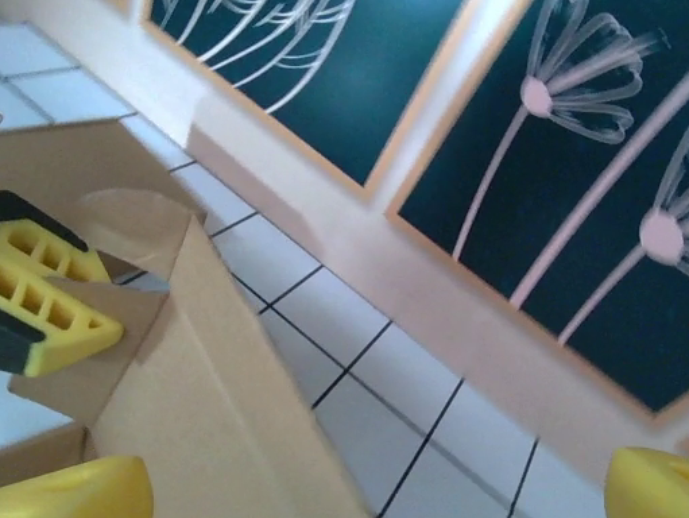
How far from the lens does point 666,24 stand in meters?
0.361

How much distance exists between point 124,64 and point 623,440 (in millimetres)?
683

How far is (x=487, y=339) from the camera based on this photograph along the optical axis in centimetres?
53.3

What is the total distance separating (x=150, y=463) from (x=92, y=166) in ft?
1.071

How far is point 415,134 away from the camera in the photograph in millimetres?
489

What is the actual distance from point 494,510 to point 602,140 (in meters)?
0.331

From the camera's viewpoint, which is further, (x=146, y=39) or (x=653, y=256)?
(x=146, y=39)

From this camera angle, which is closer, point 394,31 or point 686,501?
point 686,501

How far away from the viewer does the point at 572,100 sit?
41.0 centimetres

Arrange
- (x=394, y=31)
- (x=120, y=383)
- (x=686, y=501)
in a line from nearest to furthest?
(x=686, y=501) < (x=120, y=383) < (x=394, y=31)

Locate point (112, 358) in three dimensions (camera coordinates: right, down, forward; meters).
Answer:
(-0.110, 0.047, 0.253)

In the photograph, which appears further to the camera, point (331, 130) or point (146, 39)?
point (146, 39)

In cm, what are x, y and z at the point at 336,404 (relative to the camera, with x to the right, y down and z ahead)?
(-0.7, 13.2, 48.0)

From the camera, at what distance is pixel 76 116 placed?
614 millimetres

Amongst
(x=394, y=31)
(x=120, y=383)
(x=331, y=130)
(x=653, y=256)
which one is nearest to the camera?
(x=120, y=383)

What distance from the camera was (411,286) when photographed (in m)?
0.556

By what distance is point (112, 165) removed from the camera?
50.6cm

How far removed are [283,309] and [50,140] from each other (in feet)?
0.863

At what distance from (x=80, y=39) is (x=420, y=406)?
0.589 m

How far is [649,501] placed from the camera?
7.6 cm

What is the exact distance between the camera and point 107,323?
9.00 inches

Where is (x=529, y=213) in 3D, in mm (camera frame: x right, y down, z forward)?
(162, -39, 462)

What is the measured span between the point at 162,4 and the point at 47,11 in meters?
0.199
